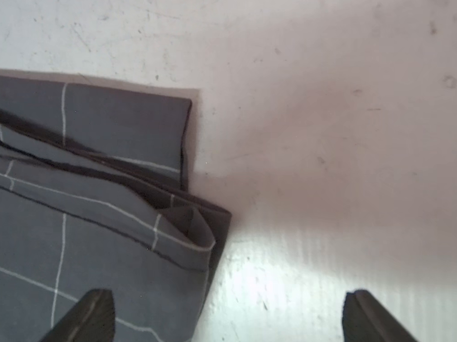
the cloth near (11, 185) approach depth from the fingertips ... 6.8 cm.
gripper lateral delta to the cloth near (11, 185) ... Left: 11.9 cm.
